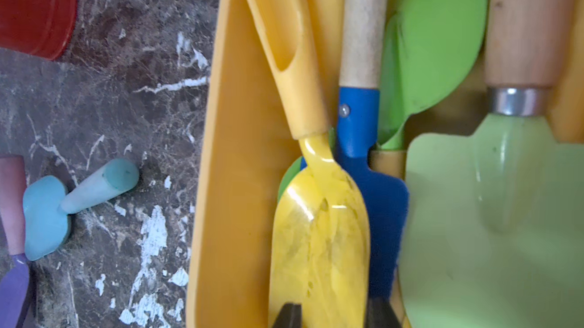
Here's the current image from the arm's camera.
If a robot sorting these two by position mixed up its rule and ordered them left-to-right instead of right-to-left, which comes first, the yellow shovel at (x=321, y=234) or the pale green trowel at (x=520, y=265)?
(A) the pale green trowel
(B) the yellow shovel
-> (B) the yellow shovel
If this photo were printed and then turned round through a full circle, which side would the pale green trowel at (x=520, y=265) be on, left or right?
(A) right
(B) left
-> (A) right
